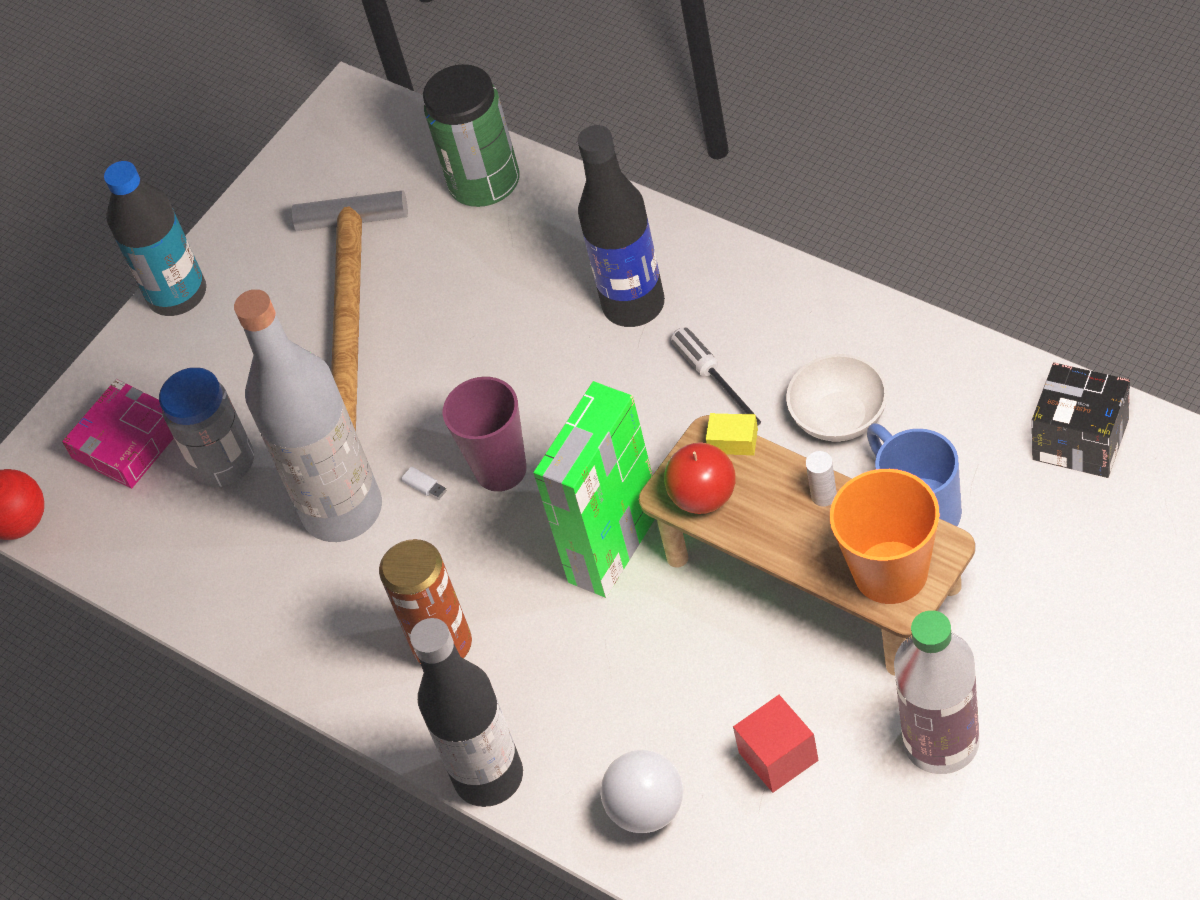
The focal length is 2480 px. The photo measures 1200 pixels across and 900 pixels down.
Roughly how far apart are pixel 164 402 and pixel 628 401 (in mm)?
437

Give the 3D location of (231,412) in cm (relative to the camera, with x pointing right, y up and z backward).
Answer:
(-33.1, 3.4, -222.4)

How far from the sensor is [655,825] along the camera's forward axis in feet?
6.492

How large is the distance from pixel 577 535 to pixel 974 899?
1.445 ft

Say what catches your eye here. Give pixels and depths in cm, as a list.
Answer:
- cup (488, 431): 223.1 cm
- cube (776, 743): 198.9 cm

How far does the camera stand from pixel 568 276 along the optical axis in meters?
2.357

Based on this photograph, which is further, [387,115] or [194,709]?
[194,709]

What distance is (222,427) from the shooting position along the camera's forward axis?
2215mm

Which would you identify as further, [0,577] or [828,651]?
[0,577]

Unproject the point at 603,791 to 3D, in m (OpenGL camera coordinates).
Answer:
(0.003, -0.274, -1.987)

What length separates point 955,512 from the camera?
2112mm

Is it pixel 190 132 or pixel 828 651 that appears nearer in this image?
pixel 828 651

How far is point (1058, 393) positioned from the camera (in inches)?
83.42

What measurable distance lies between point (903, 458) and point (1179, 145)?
1.202m

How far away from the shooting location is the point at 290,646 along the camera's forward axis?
85.40 inches

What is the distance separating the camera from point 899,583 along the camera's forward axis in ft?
6.456

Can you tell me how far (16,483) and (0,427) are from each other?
98.7 cm

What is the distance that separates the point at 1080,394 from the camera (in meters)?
2.115
